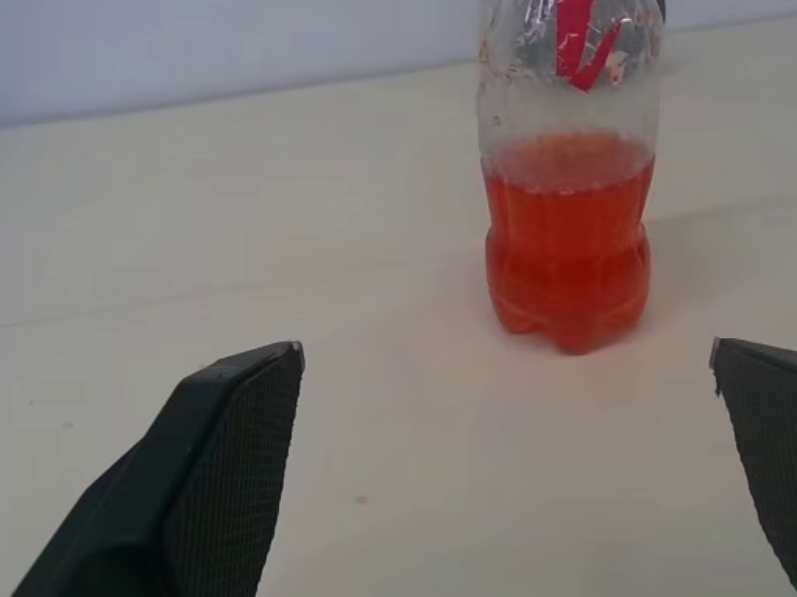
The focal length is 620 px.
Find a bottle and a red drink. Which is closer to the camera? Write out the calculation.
Bottle: pixel (573, 16), depth ≈ 17.0 cm
Red drink: pixel (570, 254), depth ≈ 20.9 cm
Depths: 17.0 < 20.9
Closer to the camera: bottle
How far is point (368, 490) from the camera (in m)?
0.188
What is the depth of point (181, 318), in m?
0.282
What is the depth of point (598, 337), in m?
0.231
